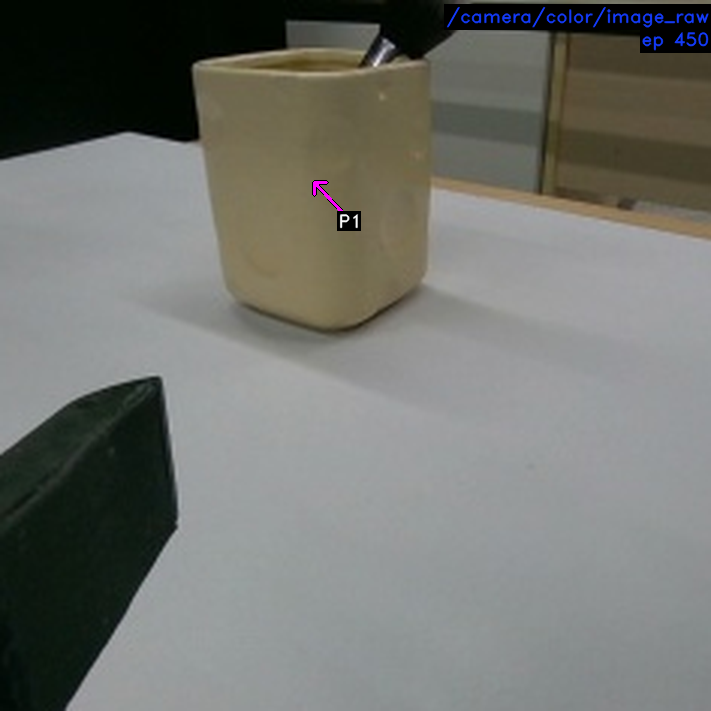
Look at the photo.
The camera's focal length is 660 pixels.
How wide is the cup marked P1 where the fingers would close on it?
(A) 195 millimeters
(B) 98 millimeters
(B)
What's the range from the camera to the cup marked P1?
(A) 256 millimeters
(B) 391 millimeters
(A)
